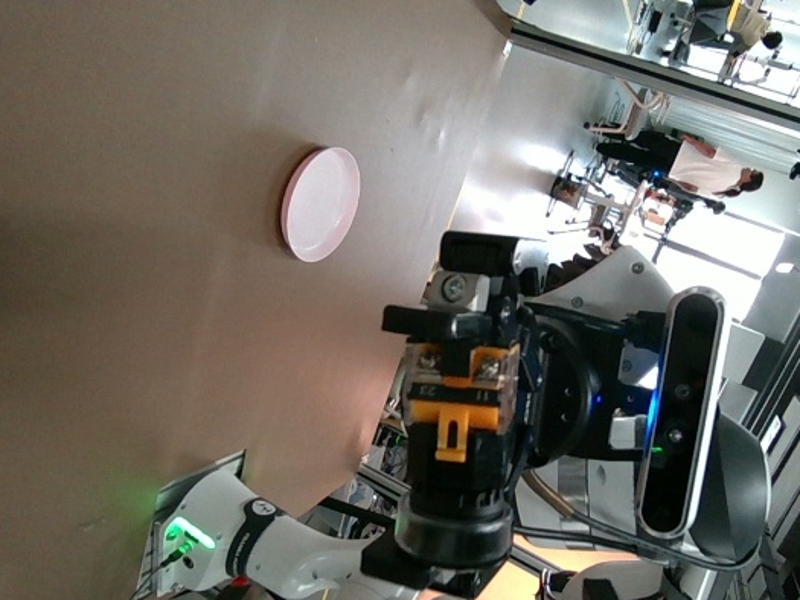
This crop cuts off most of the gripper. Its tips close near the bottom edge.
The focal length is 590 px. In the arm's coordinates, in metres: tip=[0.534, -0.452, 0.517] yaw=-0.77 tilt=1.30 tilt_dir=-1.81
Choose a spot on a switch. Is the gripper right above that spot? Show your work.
Switch: at (460, 411)
Where the gripper would land: left of the image
Error right in the image: about 0.069 m
Error up in the image: about -0.035 m
Image right, in the arm's axes = (cos(yaw), sin(yaw)) = (cos(-0.77), sin(-0.77)) = (0.718, -0.696)
Image up, in the arm's axes = (-sin(yaw), cos(yaw)) = (0.696, 0.718)
Move = error right * image right + error up * image up = 0.069 * (0.718, -0.696) + (-0.035) * (0.696, 0.718) = (0.025, -0.073) m
Goal = tip + move = (0.534, -0.452) + (0.025, -0.073) = (0.559, -0.525) m
Length of the move = sqrt(0.025^2 + (-0.073)^2) = 0.077 m
Lined up (within 0.02 m)? 0.077 >= 0.02, so no
